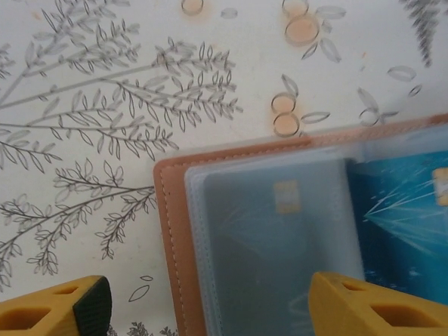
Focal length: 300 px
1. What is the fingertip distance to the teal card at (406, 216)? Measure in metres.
0.068 metres
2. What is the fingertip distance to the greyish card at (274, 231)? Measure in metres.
0.031 metres
